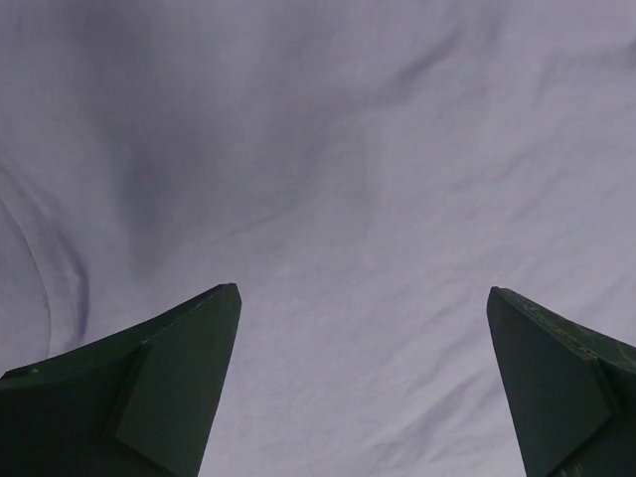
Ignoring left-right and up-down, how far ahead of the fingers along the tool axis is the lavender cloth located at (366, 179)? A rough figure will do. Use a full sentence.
The forward offset of the lavender cloth located at (366, 179) from the gripper's fingertips along the tool axis is 8 cm.
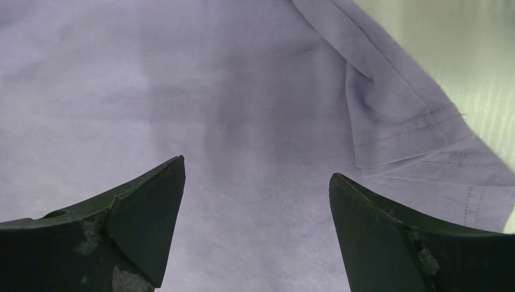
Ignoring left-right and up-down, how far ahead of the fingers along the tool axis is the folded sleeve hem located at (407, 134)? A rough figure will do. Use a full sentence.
The forward offset of the folded sleeve hem located at (407, 134) from the gripper's fingertips along the tool axis is 3 cm.
